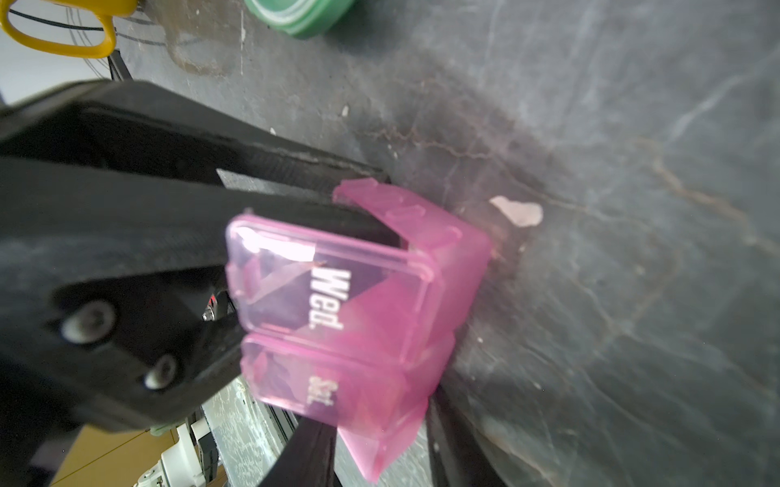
<question>Between the claim that the yellow mug at x=87, y=51 is further left than the green round pillbox at x=304, y=19 and the claim that the green round pillbox at x=304, y=19 is further left than the yellow mug at x=87, y=51, which is mistaken, the first claim or the second claim?</question>
<answer>the second claim</answer>
<question>Suppose the yellow mug at x=87, y=51 is moved to where the green round pillbox at x=304, y=19 now sits. Which way does it go in the image, right or left?</question>
<answer>right</answer>
<question>Applying a synthetic depth-of-field filter focused right near the lens, which would lose more detail, the yellow mug at x=87, y=51 or the green round pillbox at x=304, y=19?</question>
<answer>the yellow mug</answer>
<question>If the yellow mug at x=87, y=51 and the green round pillbox at x=304, y=19 swapped places, would the yellow mug at x=87, y=51 look bigger to the camera afterward?</question>
<answer>yes</answer>
